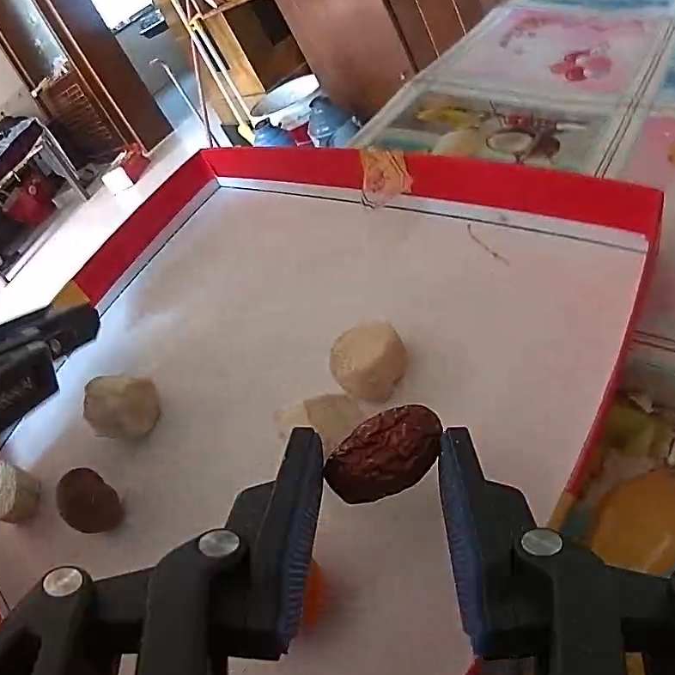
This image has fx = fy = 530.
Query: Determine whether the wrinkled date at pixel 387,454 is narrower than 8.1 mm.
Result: No.
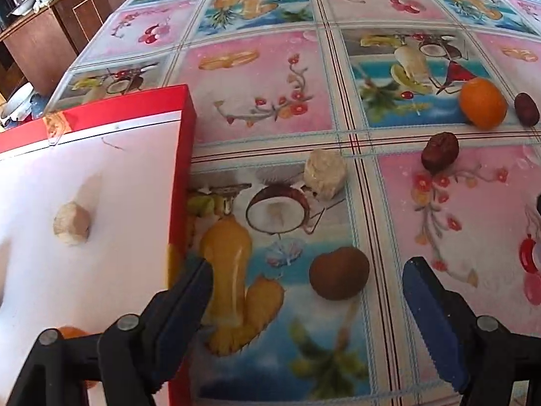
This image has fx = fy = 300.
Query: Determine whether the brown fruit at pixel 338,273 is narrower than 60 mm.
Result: Yes.
